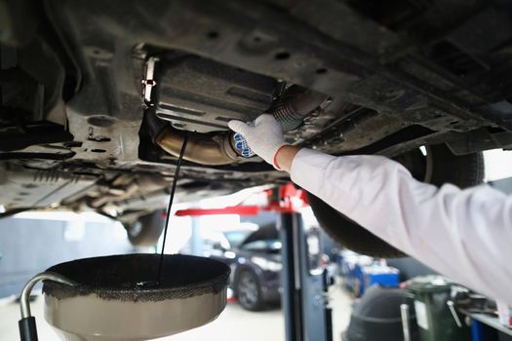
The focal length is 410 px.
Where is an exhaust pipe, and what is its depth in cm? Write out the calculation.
Pixel: (225, 140)
Edge pixels: (169, 152), (327, 97)
Size in the image = √((327 - 169)² + (152 - 97)²) = 167 px
Actual size ≈ 41.9 cm
Distance = focal length × actual size / size in the image = 410 × 41.9 / 167 = 102.9 cm
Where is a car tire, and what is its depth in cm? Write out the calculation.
Pixel: (419, 170)
Edge pixels: (334, 238), (482, 154)
Size in the image = √((482 - 334)² + (238 - 154)²) = 170 px
Actual size ≈ 54.6 cm
Distance = focal length × actual size / size in the image = 410 × 54.6 / 170 = 131.7 cm
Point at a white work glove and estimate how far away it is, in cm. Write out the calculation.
Pixel: (261, 136)
Edge pixels: (232, 120), (278, 150)
Size in the image = √((278 - 232)² + (150 - 120)²) = 55 px
Actual size ≈ 11.8 cm
Distance = focal length × actual size / size in the image = 410 × 11.8 / 55 = 88.0 cm
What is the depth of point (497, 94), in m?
0.808
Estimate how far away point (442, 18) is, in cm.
63.5
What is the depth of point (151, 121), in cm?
103.3
